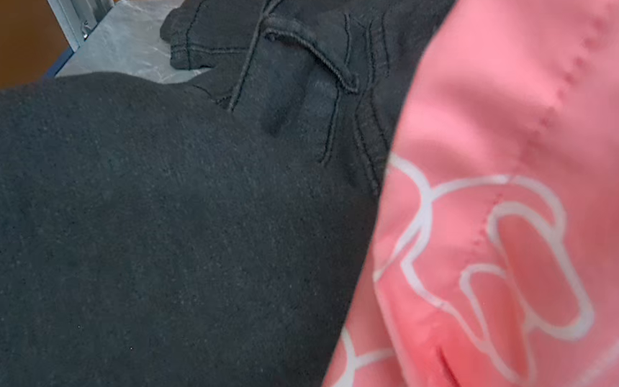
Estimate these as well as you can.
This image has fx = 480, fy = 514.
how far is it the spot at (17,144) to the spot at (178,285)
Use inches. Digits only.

2.6

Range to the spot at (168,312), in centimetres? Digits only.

15.2

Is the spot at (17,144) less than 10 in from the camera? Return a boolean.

True

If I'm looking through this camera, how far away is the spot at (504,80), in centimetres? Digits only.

8.2

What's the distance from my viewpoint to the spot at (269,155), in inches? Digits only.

6.6

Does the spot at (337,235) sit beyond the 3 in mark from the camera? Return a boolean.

True

